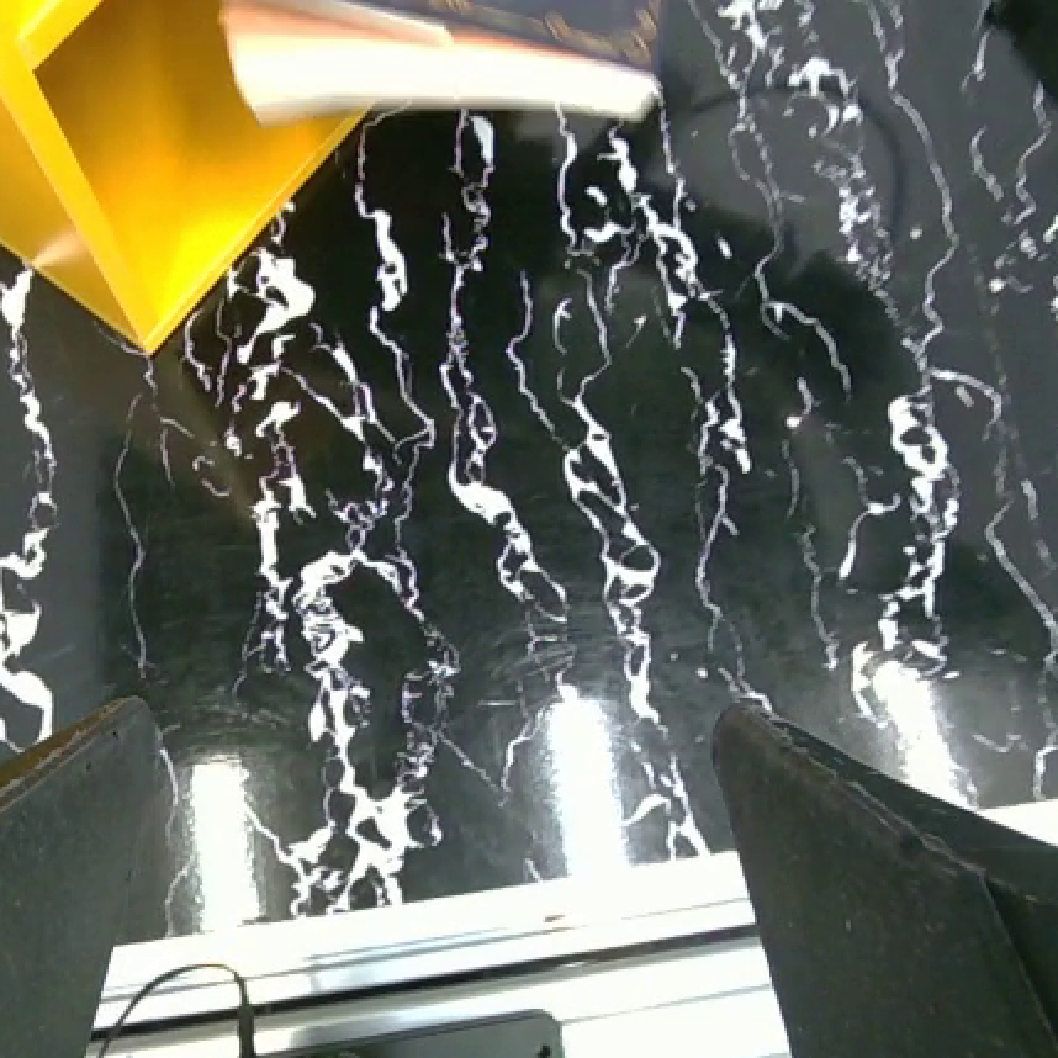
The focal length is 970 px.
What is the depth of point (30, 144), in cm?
29.7
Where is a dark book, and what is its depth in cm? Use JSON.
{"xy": [302, 55], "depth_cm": 31.7}
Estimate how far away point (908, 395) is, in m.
0.474
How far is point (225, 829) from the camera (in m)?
0.418
